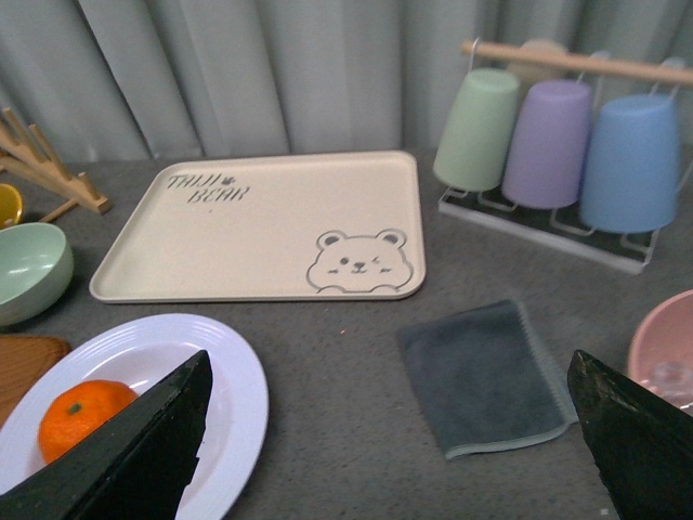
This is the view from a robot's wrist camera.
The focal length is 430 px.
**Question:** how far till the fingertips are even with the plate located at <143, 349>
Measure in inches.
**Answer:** 9.2 inches

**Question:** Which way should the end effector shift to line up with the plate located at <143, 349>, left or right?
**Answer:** left

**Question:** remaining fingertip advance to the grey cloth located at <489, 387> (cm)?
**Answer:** 18.4 centimetres

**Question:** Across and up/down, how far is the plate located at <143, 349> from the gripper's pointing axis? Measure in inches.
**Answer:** left by 7.9 inches, down by 7.9 inches

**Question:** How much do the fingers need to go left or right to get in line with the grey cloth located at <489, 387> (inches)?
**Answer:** right by 4.3 inches

